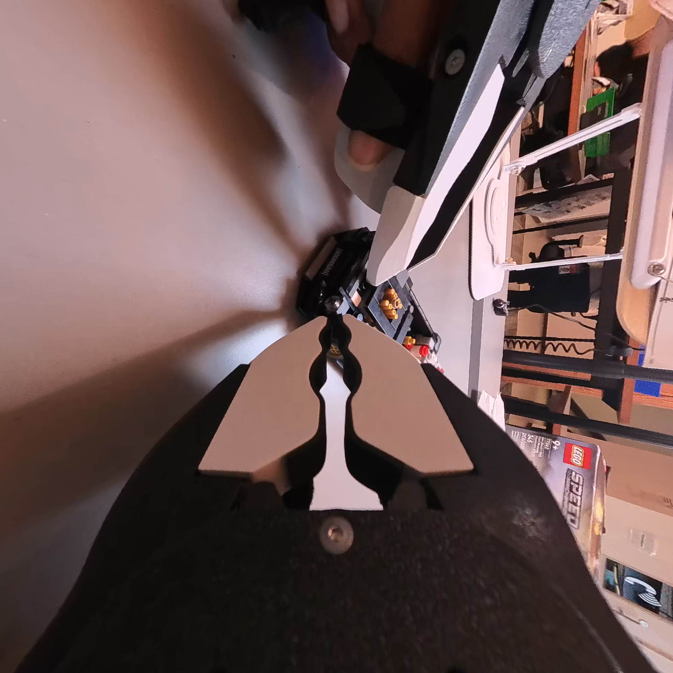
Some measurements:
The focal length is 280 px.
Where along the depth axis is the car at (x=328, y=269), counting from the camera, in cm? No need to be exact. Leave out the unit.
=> 15
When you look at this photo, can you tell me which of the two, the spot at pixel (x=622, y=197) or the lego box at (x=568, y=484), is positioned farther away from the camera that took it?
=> spot at pixel (x=622, y=197)
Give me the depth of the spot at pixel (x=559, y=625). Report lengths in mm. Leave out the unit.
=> 40
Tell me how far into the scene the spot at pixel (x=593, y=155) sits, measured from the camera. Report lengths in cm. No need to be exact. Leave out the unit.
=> 163
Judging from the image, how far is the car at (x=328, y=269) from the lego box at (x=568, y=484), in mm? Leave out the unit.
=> 480
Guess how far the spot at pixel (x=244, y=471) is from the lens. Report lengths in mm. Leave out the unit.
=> 64
